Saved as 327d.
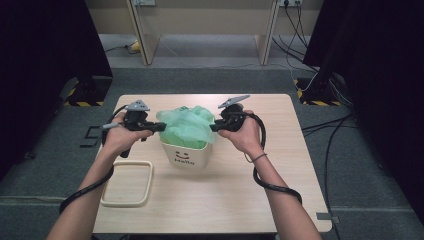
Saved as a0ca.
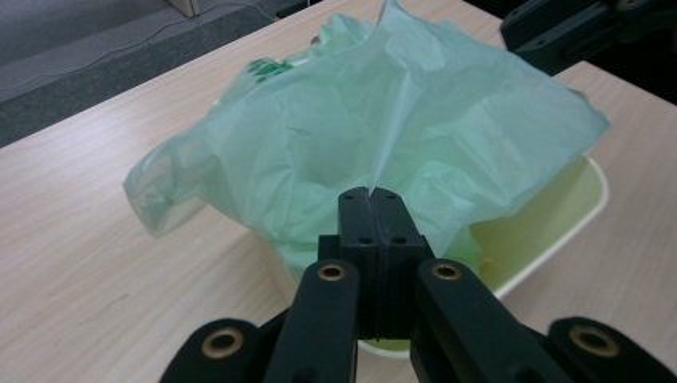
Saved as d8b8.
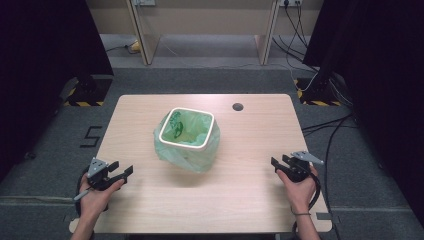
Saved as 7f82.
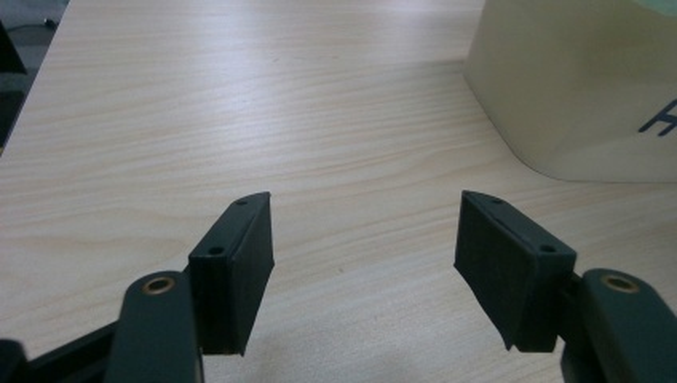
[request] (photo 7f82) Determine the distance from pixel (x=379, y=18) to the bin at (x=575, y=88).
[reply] The distance is about 22.5cm.
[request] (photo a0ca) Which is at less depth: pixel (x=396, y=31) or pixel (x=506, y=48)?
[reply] Going with pixel (x=396, y=31).
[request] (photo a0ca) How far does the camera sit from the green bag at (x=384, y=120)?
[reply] I'd say 14.8cm.
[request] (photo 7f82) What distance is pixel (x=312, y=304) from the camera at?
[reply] That's 13.8cm.
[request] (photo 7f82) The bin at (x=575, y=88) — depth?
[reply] Roughly 17.0cm from the viewpoint.
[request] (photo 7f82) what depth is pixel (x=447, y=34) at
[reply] Estimated at 33.3cm.
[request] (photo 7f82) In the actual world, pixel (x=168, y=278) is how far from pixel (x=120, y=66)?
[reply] My estimate is 23.3cm.
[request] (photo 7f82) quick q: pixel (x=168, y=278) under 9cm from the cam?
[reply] yes
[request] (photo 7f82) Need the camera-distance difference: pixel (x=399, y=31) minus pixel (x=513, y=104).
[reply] Pixel (x=399, y=31) sits 11.3cm further back.
